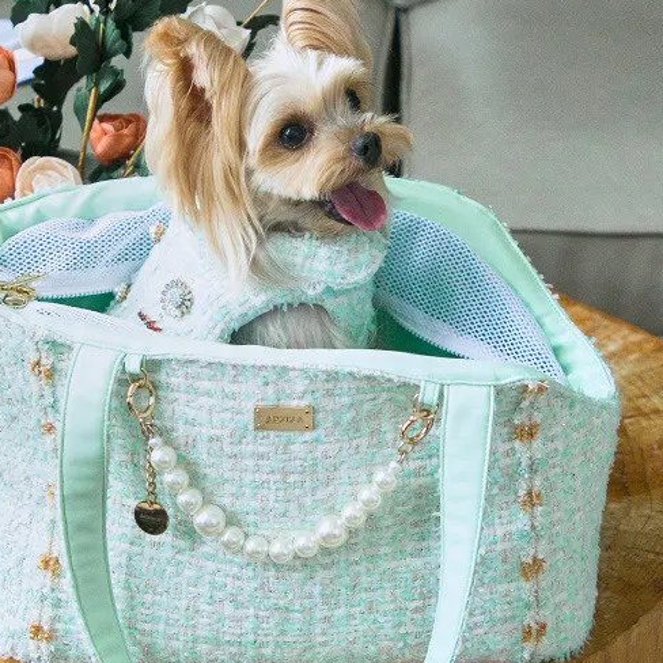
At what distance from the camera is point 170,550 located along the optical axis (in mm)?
835

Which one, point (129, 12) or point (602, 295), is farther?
point (602, 295)

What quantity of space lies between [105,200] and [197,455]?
1.21 ft

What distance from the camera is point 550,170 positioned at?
4.88 ft

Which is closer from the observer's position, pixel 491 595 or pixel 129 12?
pixel 491 595

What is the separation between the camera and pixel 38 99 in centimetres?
119

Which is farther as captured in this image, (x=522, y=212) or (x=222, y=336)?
(x=522, y=212)

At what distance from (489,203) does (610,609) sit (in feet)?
2.02

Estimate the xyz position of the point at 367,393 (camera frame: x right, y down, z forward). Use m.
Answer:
(0.02, 0.04, 0.78)

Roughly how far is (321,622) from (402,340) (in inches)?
13.2

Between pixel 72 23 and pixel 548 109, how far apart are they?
710 mm

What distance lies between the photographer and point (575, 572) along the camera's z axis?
2.80 feet

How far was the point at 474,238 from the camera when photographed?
1.08m

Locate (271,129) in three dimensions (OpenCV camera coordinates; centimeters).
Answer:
(-4, -15, 94)

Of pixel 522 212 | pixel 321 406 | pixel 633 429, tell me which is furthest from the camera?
pixel 522 212

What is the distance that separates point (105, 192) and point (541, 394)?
1.59ft

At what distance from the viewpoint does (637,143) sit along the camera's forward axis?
153 cm

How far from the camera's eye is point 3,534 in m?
0.87

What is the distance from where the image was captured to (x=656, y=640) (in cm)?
94

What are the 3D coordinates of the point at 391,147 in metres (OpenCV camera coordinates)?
(0.05, -0.14, 0.99)

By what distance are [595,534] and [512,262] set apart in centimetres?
27

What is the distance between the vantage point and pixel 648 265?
4.75 ft

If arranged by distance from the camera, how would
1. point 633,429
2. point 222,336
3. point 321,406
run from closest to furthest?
point 321,406
point 222,336
point 633,429
